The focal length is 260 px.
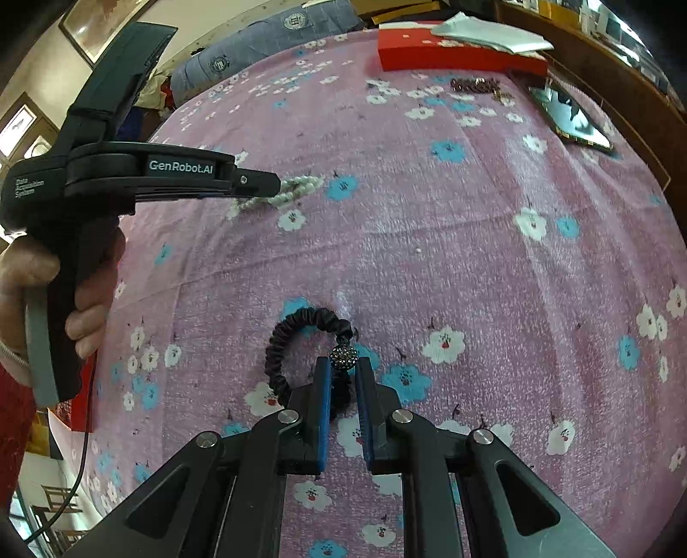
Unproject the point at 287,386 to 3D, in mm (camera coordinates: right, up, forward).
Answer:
(-28, -48, 134)

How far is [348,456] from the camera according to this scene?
114mm

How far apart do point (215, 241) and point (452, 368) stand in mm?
195

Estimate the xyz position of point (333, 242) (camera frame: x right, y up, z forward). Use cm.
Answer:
(-0.3, 3.3, 16.2)

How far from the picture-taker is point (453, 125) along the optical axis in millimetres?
175

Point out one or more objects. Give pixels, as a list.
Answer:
- pearl strand [301,189]
- black ruffled hair tie [284,335]

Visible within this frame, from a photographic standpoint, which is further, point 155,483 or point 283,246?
point 283,246

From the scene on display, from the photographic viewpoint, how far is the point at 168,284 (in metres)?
0.200

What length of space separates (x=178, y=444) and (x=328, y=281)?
0.515 ft

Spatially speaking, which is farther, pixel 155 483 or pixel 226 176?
pixel 226 176

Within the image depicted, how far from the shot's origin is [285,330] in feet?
0.473

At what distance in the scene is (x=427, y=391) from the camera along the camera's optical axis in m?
0.115

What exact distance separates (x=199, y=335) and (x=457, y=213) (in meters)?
0.189

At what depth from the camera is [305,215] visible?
178 mm

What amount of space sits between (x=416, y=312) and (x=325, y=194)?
0.353ft

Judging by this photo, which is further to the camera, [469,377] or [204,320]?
[204,320]

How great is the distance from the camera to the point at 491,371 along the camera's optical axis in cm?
10.9

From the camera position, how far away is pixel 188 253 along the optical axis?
0.206m
